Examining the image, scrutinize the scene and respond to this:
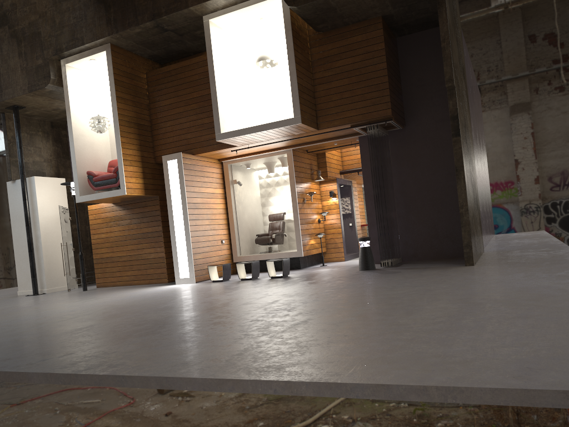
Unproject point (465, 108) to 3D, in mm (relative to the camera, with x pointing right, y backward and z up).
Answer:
(3940, -10687, 2821)

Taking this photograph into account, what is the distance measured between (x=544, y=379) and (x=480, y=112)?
18.2 m

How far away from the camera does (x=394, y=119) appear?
10.1 m

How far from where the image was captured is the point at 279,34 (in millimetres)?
11635

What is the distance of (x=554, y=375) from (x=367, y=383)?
3.30 feet

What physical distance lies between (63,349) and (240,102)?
786cm

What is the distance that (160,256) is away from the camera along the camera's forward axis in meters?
12.5

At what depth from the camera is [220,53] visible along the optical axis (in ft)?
35.4

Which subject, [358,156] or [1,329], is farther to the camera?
[358,156]

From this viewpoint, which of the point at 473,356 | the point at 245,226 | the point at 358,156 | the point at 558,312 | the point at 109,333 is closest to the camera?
the point at 473,356

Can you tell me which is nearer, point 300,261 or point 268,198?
point 300,261

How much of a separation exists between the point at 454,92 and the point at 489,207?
10.0 metres

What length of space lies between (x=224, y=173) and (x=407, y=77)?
5.15 m

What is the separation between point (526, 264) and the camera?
816 centimetres

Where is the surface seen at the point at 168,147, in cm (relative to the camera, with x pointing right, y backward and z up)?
(-288, -1225, 225)

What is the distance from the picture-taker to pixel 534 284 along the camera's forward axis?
588 cm

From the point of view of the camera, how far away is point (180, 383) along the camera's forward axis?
135 inches

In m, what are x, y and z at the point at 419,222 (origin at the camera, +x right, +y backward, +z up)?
(3.05, -11.15, 0.36)

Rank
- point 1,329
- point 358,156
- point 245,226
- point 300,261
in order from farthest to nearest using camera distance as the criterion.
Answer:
1. point 358,156
2. point 245,226
3. point 300,261
4. point 1,329

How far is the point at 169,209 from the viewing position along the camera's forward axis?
38.5 ft

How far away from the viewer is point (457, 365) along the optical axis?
303 cm

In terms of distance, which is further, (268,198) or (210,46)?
(268,198)

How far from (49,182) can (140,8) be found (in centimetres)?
580
